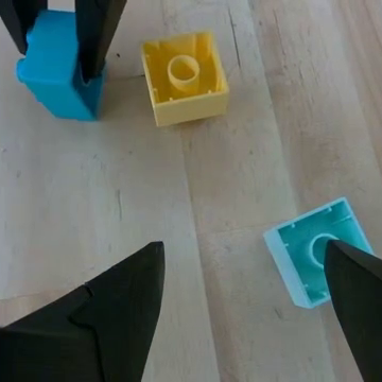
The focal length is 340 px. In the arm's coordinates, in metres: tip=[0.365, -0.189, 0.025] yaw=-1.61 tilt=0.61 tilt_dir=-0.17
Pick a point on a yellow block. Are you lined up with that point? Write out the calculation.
Yellow block: at (184, 77)
Spot straight below the gripper: (232, 261)
Gap right in the picture ≈ -0.022 m
Gap up in the picture ≈ 0.076 m
Picture right, in the arm's axes = (cos(yaw), sin(yaw)) = (cos(-1.61), sin(-1.61)) = (-0.039, -0.999)
Picture up, in the arm's axes = (-sin(yaw), cos(yaw)) = (0.999, -0.039)
Move = gap right × picture right + gap up × picture up = -0.022 × (-0.039, -0.999) + 0.076 × (0.999, -0.039) = (0.077, 0.019) m
Target = tip + move = (0.365, -0.189) + (0.077, 0.019) = (0.442, -0.170) m
Distance to move = √(0.077² + 0.019²) = 0.079 m
Lined up (within 0.02 m)? 0.079 ≥ 0.02, so no
